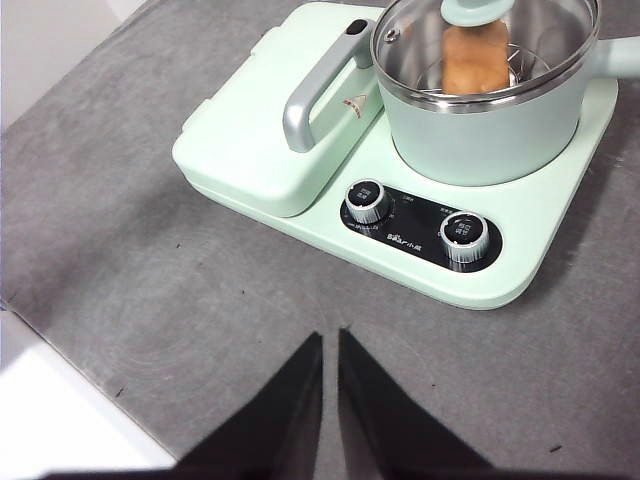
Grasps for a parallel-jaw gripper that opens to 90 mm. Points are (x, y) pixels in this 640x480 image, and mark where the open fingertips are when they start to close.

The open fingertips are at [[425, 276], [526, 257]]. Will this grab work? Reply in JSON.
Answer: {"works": false, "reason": "slips"}

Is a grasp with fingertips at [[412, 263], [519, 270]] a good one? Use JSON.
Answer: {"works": false, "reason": "slips"}

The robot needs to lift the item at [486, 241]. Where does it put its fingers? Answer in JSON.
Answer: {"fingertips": [[427, 242], [505, 237]]}

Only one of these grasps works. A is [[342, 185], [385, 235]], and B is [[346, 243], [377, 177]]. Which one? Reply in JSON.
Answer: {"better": "A", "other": "blocked"}

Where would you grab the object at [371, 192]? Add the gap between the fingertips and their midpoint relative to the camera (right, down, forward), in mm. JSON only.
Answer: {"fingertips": [[358, 177], [381, 235]], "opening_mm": 68, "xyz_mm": [35, -28, 383]}

